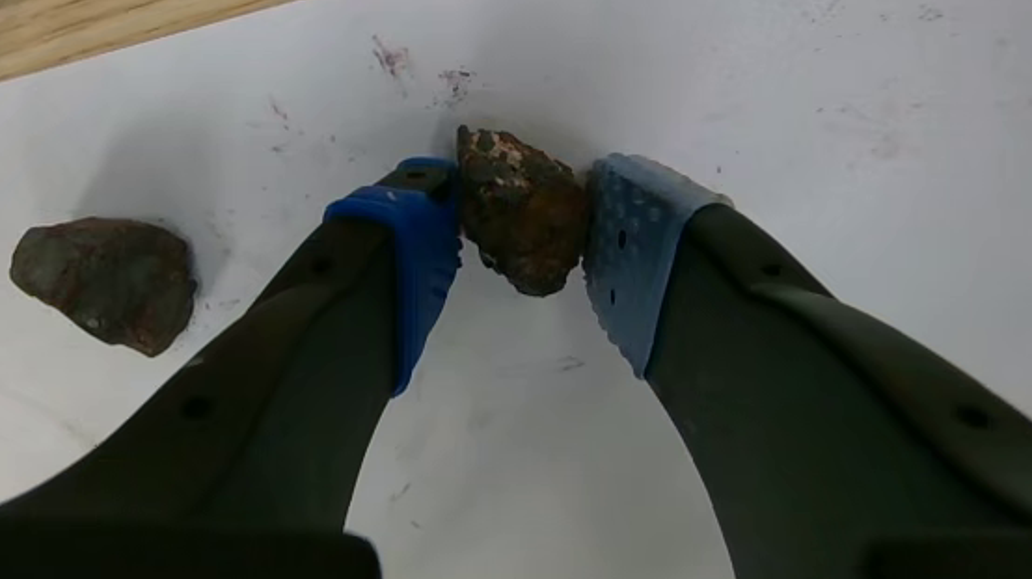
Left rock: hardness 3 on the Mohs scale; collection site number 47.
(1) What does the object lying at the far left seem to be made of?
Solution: It seems to be made of stone.
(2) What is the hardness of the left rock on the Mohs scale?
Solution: The left rock has a hardness of 3 on the Mohs scale.
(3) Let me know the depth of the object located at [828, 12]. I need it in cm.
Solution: 10.3
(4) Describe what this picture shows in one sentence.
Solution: A dark two-fingered gripper with blue pads holds a rough brown rock over a smudged white surface, with another dark rock lying to the left.
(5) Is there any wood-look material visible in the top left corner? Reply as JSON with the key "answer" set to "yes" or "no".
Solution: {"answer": "yes"}
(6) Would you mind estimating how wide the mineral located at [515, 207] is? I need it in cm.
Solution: 2.0
